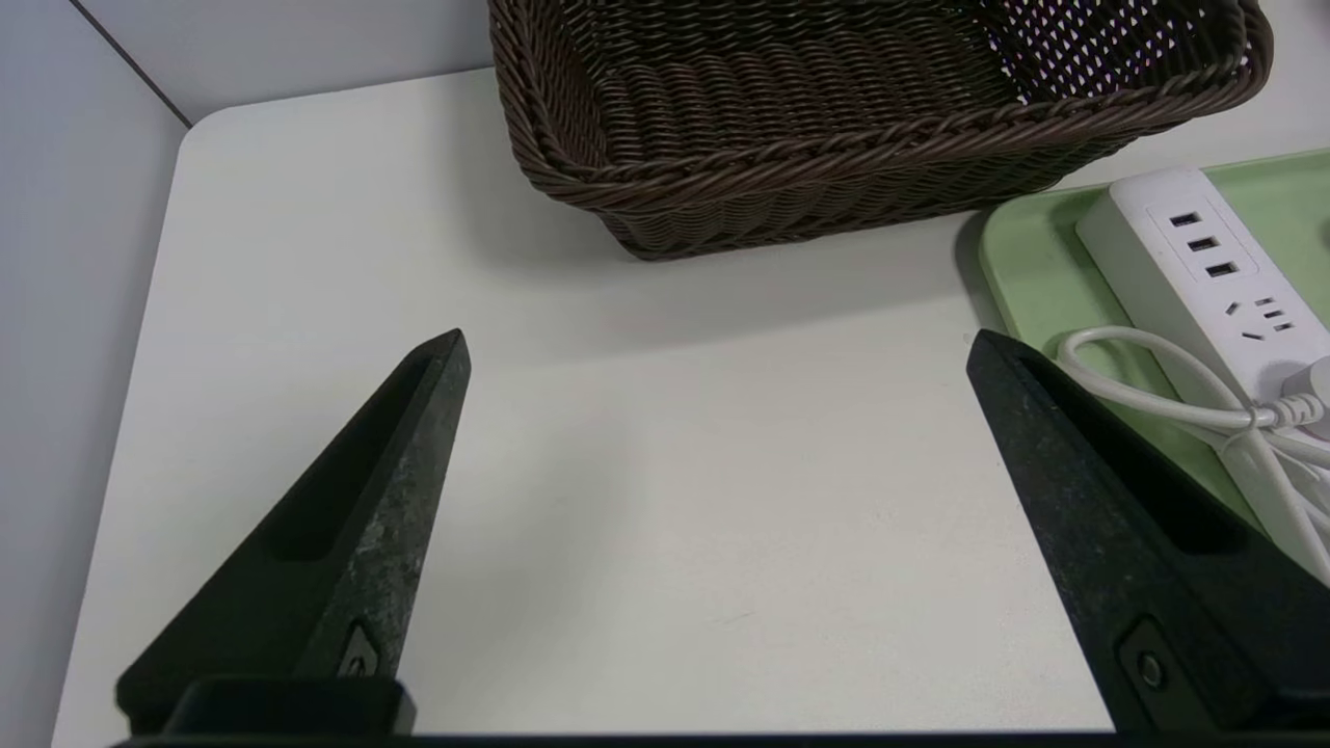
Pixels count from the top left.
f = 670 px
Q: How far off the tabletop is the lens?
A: It's 0.289 m up.
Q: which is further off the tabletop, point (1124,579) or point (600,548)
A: It's point (1124,579).
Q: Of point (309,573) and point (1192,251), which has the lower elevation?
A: It's point (1192,251).
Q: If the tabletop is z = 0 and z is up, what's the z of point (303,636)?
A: It's 0.224 m up.
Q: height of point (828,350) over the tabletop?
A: It's 0.000 m up.
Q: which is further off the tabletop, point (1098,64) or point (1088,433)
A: Point (1088,433) is higher.
